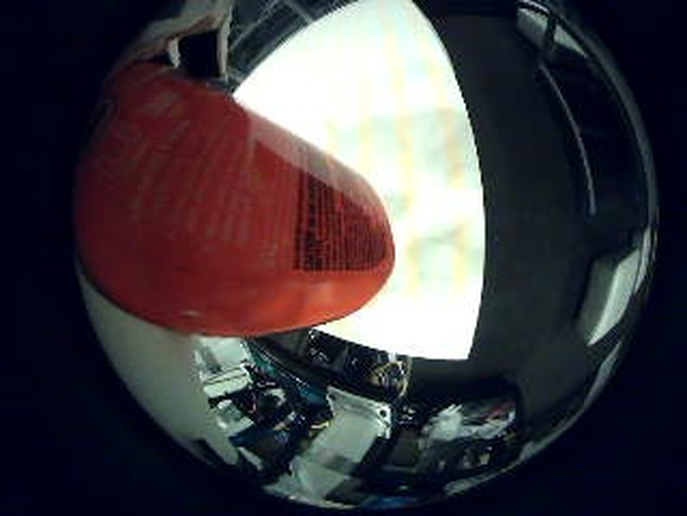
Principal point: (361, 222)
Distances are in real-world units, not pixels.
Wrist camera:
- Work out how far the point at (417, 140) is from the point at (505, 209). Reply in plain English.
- Around 75.8 cm, point to point.
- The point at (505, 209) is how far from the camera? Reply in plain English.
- It's roughly 64.8 cm from the lens.
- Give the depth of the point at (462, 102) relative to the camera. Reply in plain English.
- The camera is 19.5 cm from the point at (462, 102).
